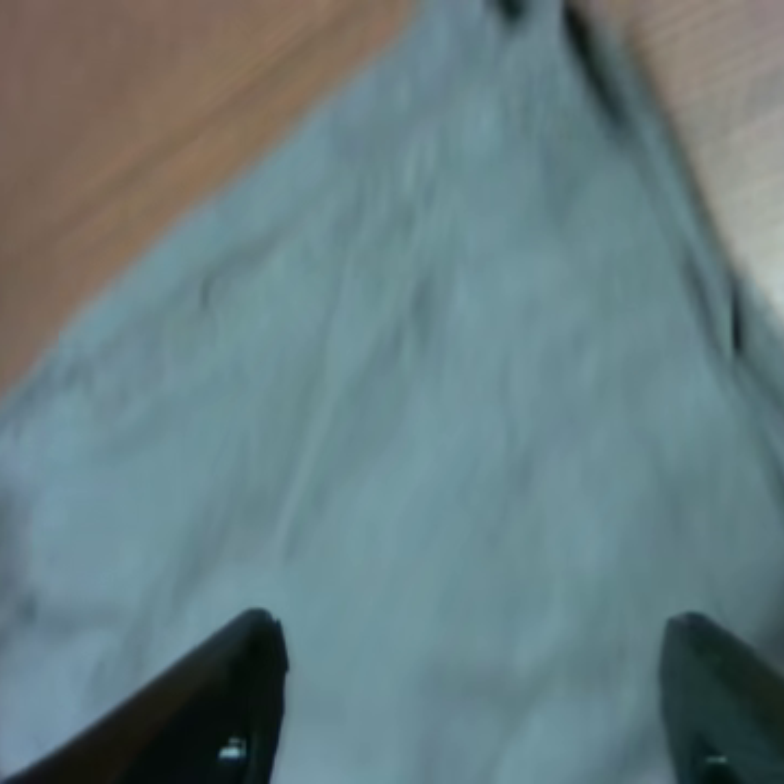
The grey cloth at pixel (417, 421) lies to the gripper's left.
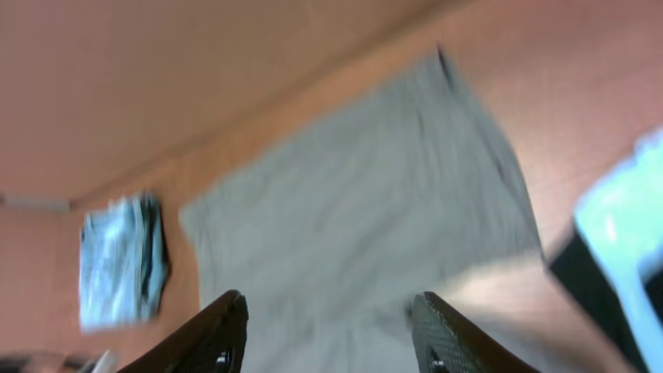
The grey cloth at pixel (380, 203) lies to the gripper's right.
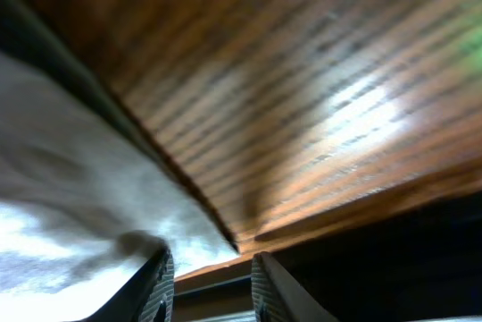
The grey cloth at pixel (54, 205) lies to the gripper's left.
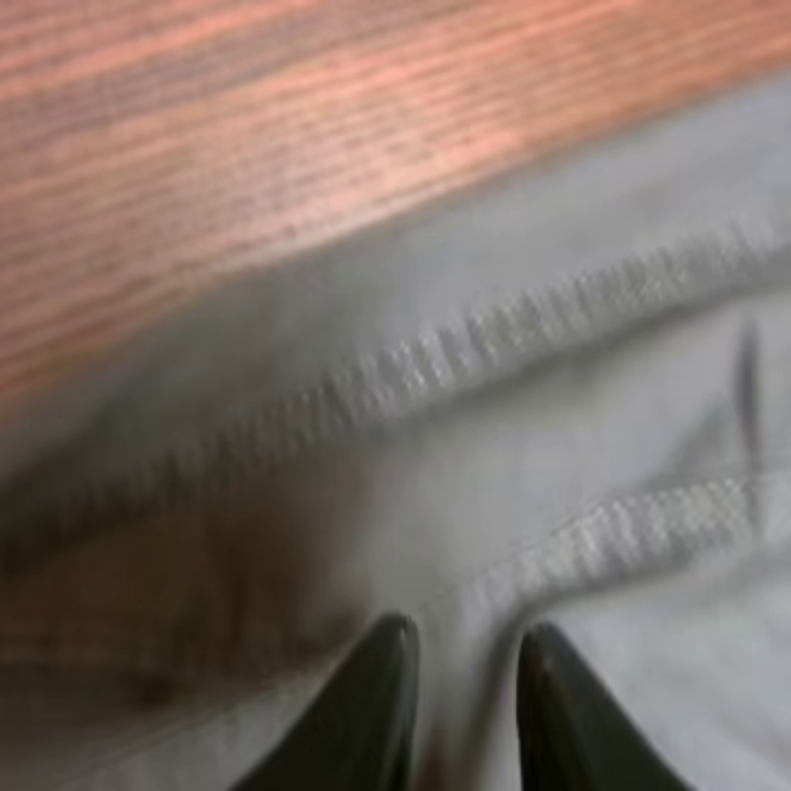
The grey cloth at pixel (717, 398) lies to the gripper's right.
